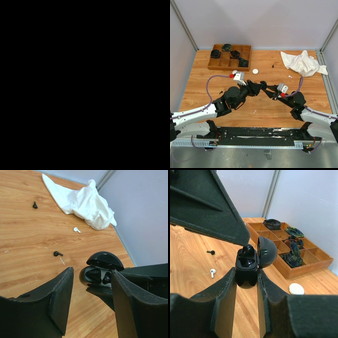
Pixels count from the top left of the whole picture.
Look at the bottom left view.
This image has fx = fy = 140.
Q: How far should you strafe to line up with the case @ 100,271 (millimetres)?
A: right: 11 mm
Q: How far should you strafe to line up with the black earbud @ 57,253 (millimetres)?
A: left: 111 mm
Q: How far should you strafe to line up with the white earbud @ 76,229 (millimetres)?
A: left: 67 mm
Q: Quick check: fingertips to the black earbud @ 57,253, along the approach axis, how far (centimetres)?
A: 19.7 cm
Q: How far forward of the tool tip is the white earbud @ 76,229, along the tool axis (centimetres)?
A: 34.0 cm
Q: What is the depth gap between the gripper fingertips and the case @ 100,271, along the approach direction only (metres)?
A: 0.007 m
